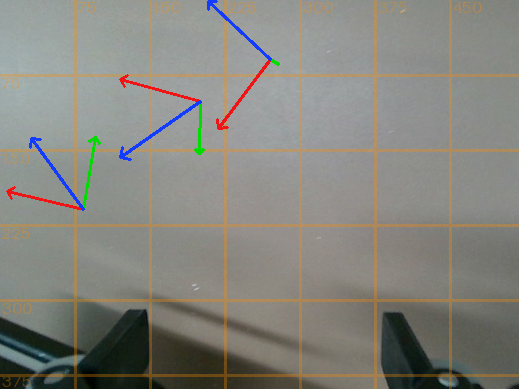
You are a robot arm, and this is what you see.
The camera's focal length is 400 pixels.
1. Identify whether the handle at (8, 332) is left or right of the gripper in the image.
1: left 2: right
1
